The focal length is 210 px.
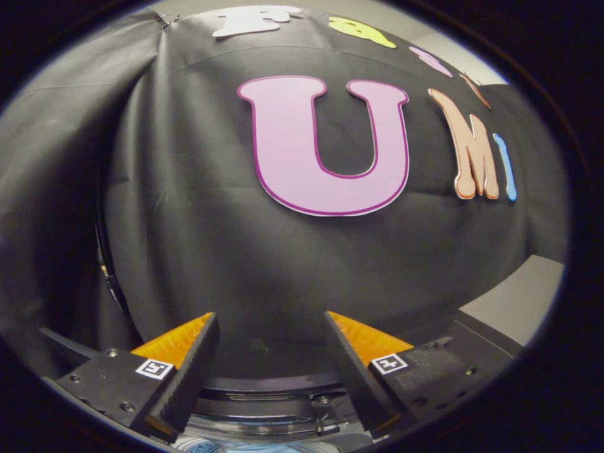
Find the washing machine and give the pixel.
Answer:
(268,393)

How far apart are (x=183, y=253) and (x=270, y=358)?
0.929ft

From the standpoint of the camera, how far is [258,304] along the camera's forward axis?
0.298 metres

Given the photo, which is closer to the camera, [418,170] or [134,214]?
[134,214]

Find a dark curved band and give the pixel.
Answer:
[107,277]

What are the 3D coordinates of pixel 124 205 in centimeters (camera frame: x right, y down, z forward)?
(-26.9, -4.2, 22.9)

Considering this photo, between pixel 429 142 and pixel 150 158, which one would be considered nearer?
pixel 150 158

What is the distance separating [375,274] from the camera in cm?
32.1

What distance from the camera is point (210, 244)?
27.2cm

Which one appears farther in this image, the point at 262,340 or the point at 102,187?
the point at 262,340

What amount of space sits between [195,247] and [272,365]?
0.312m

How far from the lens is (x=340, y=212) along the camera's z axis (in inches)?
11.53

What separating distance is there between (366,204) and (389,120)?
0.561 feet

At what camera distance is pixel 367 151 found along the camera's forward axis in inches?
11.20

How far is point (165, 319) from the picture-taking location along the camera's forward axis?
0.888 ft

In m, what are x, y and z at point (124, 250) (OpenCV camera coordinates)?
(-0.281, 0.041, 0.239)

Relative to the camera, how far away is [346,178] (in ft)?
0.936

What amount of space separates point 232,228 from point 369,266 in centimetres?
22.1

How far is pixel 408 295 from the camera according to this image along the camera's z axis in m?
0.341
